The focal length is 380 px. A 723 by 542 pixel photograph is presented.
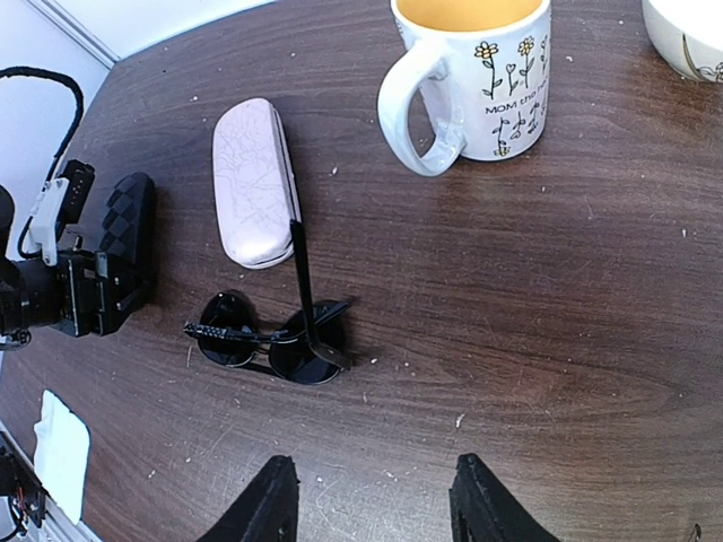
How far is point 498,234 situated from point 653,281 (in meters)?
0.11

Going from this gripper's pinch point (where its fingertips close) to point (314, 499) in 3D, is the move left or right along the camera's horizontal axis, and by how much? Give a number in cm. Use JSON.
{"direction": "left", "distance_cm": 3.7}

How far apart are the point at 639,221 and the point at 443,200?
140 mm

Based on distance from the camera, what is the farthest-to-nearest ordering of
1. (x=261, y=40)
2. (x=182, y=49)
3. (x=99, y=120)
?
(x=99, y=120) → (x=182, y=49) → (x=261, y=40)

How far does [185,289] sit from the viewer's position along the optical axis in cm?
31.6

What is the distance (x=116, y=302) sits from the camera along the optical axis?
275 millimetres

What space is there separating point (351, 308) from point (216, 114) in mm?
280

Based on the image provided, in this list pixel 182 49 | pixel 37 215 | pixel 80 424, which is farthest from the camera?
pixel 182 49

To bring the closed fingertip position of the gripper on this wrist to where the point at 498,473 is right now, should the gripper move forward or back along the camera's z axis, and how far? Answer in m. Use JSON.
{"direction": "forward", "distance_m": 0.104}

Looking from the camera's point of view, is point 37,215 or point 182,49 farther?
point 182,49

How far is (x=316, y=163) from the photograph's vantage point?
0.31m

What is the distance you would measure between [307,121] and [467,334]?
0.23 m

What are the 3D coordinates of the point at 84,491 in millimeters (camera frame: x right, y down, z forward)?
(-315, 249, 295)

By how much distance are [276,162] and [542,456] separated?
27.3 centimetres

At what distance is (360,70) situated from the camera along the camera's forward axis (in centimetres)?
32.7

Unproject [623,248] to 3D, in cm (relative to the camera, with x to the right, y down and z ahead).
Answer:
(16.6, -1.3, 21.0)

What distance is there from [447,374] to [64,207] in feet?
1.05

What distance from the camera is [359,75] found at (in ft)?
1.07

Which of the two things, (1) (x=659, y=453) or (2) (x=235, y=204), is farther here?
(2) (x=235, y=204)

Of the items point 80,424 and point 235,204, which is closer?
point 235,204

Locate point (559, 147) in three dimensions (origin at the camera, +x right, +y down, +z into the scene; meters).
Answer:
(0.139, -0.087, 0.244)

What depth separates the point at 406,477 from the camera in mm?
214

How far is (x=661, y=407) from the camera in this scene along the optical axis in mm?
173

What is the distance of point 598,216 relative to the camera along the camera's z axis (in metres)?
0.22

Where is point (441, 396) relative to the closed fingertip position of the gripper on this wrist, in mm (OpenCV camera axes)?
(44, 24, 131)

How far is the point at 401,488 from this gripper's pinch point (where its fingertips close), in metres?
0.15

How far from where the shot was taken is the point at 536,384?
0.21 m
